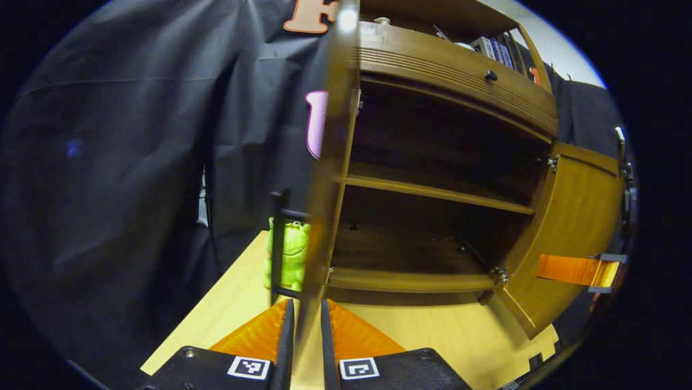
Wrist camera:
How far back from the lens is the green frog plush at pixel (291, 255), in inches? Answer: 19.9 inches.
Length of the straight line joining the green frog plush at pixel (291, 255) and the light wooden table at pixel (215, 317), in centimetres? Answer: 25.3 centimetres.
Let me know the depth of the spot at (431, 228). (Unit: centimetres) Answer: 78.3 centimetres.
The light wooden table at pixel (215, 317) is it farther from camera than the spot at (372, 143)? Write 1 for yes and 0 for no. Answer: 0
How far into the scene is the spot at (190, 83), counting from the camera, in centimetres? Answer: 36.2 centimetres.
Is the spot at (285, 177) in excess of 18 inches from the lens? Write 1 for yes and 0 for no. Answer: 1
